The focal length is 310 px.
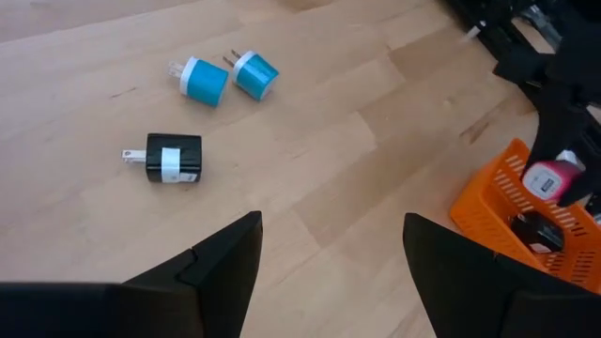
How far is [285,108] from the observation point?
0.313m

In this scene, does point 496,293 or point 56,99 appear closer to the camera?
point 496,293

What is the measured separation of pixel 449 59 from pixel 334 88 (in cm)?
21.7

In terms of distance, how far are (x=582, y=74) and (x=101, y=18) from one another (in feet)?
1.291

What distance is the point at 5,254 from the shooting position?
0.196 m

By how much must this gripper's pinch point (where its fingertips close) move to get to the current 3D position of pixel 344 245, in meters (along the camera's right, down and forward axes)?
(0.028, 0.049, 0.171)

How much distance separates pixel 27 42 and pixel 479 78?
53.4cm

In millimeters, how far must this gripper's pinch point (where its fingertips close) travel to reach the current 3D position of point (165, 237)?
171

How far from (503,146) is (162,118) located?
42.6 cm

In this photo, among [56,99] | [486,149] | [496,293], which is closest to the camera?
[496,293]

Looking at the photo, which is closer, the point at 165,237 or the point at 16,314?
the point at 16,314

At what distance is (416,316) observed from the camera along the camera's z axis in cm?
28.0

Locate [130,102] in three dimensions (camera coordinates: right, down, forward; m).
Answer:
(-0.148, -0.060, 0.259)

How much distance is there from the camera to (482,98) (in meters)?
0.438

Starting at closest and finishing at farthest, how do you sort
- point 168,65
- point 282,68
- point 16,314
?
point 16,314 → point 168,65 → point 282,68

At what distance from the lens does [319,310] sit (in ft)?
0.827

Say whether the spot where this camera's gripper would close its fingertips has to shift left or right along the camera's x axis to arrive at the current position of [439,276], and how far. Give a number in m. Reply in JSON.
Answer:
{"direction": "right", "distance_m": 0.026}

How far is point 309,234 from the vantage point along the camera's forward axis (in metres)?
0.273

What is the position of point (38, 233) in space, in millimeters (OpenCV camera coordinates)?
(-181, 42, 205)

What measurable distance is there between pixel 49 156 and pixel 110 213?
0.062m

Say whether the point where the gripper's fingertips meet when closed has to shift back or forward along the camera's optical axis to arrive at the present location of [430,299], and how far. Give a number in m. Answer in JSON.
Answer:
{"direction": "back", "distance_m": 0.023}

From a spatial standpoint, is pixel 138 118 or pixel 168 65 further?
pixel 168 65

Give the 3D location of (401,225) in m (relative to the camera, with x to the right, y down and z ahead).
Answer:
(0.101, 0.055, 0.310)

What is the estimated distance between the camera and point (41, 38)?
0.828ft

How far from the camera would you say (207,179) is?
0.259 metres

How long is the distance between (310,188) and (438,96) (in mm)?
239

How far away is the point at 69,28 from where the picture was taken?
264mm
